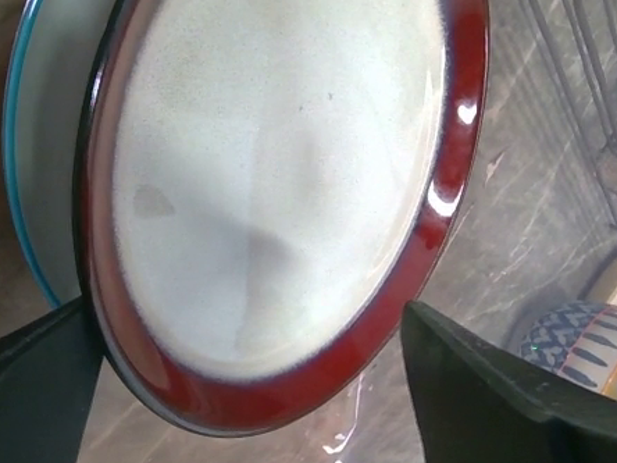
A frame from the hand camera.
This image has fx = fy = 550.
> depth from camera for the surface at (171, 3)
(in inches) Number only.
5.5
> Depth to the surface at (282, 14), please. (in inches) Number only.
6.6
> Okay, the surface at (374, 278) versus the surface at (9, 187): which one's closer to the camera?
surface at (9, 187)
> Let me check the distance from the surface at (282, 14) to the surface at (292, 192). (in inches) Number only.
2.4
> The surface at (171, 3) to the surface at (203, 312), how far? (in inches) Number only.
3.9
> Give me the depth of the surface at (214, 338). (in inches) Number only.
7.5
